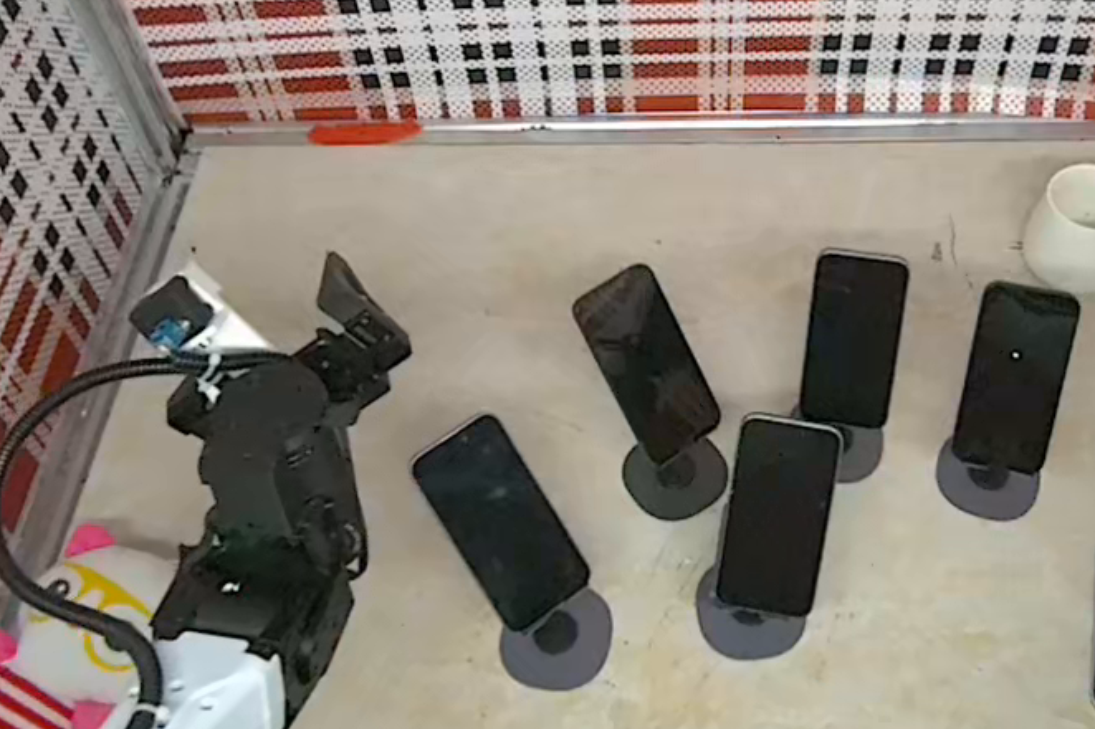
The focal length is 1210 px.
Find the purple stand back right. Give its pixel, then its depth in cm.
(980, 490), 97.3 cm
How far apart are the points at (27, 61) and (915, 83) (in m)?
0.84
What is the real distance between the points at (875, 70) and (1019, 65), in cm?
14.7
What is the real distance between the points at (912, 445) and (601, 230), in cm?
35.2
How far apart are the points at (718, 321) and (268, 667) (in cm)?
57.4
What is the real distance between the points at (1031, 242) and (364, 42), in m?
0.67
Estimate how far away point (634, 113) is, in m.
1.28
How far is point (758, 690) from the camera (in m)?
0.88
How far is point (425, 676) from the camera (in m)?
0.89
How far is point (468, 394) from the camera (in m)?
1.04
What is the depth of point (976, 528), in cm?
95.7
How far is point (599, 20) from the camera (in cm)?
119.6
